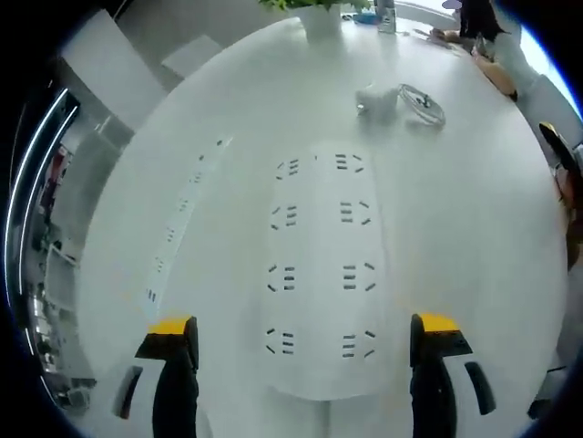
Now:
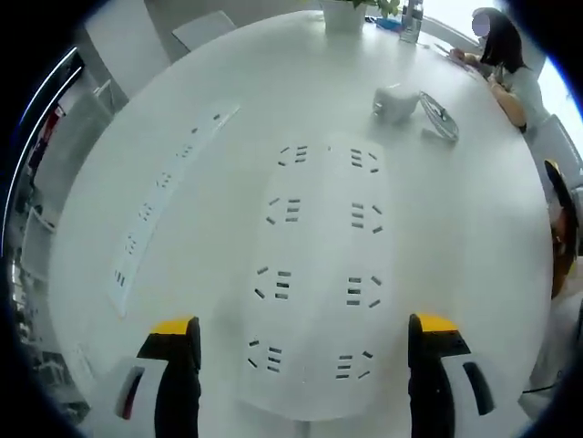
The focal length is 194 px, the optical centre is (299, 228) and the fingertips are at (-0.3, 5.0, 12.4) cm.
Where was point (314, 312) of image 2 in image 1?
[316, 297]
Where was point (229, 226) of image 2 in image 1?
[241, 237]
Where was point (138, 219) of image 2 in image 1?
[162, 241]
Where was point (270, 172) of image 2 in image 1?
[270, 186]
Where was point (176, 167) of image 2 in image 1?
[190, 192]
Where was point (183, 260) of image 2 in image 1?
[206, 271]
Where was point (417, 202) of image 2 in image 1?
[409, 190]
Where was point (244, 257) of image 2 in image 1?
[257, 262]
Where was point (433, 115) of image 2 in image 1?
[414, 105]
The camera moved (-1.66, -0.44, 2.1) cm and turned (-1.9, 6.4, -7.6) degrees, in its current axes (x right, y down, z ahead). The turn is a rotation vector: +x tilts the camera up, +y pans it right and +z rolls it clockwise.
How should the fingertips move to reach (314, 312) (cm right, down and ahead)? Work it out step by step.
Same point in image 1: (316, 297)
Lens distortion: small
Corrected for the turn = (316, 297) rotated by (1.9, -6.4, 7.6) degrees = (286, 290)
Shift in x = 286 - 314 = -28 px
Pixels from centre = 286 - 299 = -13 px
Depth = (focal length * move right - pixels from centre * move ahead) / shift = (194 * (-1.66) - (-13) * 2.1) / (-28) = (-322.04 - (-27.3)) / (-28) = -294.74 / (-28) = 10.5 cm
Right of the camera: about 0.9 cm
Down from the camera: about 4.9 cm
From the fingertips = (right, down, depth) - fingertips = (0.9, 4.9, 10.5) - (-0.3, 5.0, 12.4) = (1.2, -0.1, -1.9) cm
Between the fingers? yes
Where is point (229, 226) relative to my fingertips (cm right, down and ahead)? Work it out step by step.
Same point in image 1: (241, 237)
Lens distortion: too large to triangulate
Depth: about 14.3 cm
Right of the camera: about -5.4 cm
Down from the camera: about -0.2 cm
From the fingertips = (right, down, depth) - fingertips = (-5.4, -0.2, 14.3) - (-0.3, 5.0, 12.4) = (-5.1, -5.2, 1.9) cm
Between the fingers? no
